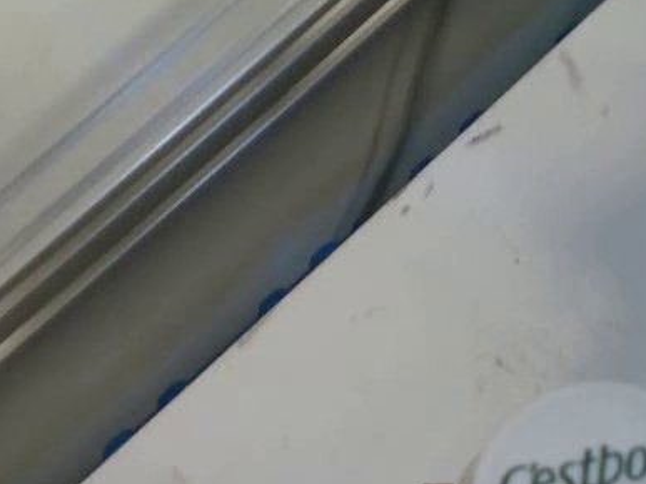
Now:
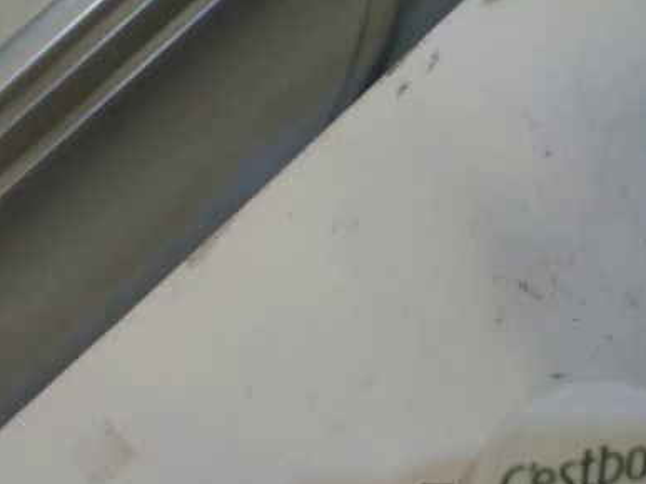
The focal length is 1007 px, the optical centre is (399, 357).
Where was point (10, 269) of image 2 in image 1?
[76, 346]
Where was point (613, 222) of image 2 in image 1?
[568, 314]
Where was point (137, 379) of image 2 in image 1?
[199, 436]
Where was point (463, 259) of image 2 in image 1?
[453, 342]
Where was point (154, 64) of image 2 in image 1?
[207, 183]
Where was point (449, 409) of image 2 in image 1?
[443, 458]
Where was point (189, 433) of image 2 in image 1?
[240, 477]
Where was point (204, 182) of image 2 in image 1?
[238, 270]
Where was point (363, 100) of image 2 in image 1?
[375, 218]
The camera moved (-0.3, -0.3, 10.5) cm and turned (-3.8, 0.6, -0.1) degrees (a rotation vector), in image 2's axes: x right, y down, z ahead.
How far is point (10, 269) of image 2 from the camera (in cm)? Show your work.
Match in image 1: (76, 346)
Lens distortion: small
Without the rotation = (76, 346) rotated by (3.8, -0.6, 0.1) degrees = (63, 278)
Shift in x = 63 - 10 = 53 px
Pixels from centre = 63 - 399 = -336 px
Depth = (focal length · move right - pixels from centre · move ahead) / shift = (1007 · (-0.3) - (-336) · 10.5) / 53 = (-302.1 - (-3528)) / 53 = 3225.9 / 53 = 60.9 cm
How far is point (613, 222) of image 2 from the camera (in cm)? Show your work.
Match in image 1: (568, 314)
Lens distortion: small
Without the rotation = (568, 314) rotated by (3.8, -0.6, 0.1) degrees = (558, 247)
Shift in x = 558 - 613 = -55 px
Pixels from centre = 558 - 399 = 159 px
Depth = (focal length · move right - pixels from centre · move ahead) / shift = (1007 · (-0.3) - 159 · 10.5) / (-55) = (-302.1 - 1669.5) / (-55) = -1971.6 / (-55) = 35.8 cm
